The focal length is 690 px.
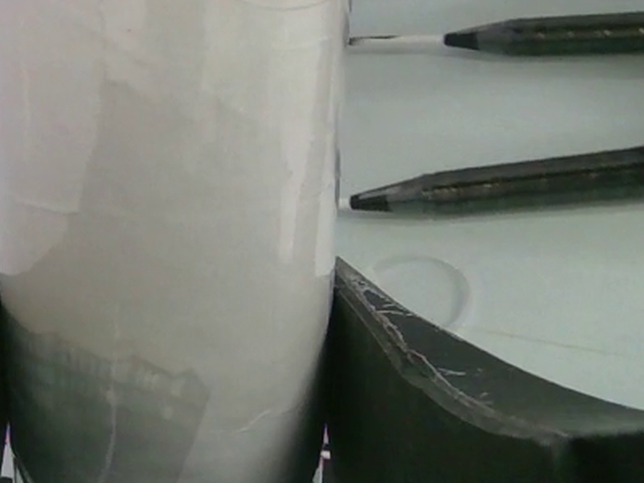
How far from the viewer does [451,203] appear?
41.8cm

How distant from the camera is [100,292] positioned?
3.63 inches

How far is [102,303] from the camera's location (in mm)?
93

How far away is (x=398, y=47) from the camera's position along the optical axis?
0.559 m

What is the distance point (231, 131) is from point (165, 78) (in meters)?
0.011

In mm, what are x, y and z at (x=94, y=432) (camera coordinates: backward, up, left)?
(-103, -29, 35)

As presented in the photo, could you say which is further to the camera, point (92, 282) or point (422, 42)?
point (422, 42)

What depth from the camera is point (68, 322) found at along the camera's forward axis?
0.314 ft

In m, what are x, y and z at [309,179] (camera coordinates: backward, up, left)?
(-0.102, 0.009, 0.002)

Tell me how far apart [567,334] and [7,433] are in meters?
0.285

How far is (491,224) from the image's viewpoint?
41.0 centimetres

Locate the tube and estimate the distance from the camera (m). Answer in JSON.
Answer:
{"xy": [158, 119], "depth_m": 0.083}

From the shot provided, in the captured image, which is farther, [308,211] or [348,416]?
[348,416]

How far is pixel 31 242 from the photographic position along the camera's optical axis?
0.093 meters

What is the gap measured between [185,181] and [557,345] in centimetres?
29.3

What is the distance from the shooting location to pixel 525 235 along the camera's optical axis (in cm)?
39.6

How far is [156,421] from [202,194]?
0.120 ft

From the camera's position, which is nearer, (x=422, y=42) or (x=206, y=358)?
(x=206, y=358)
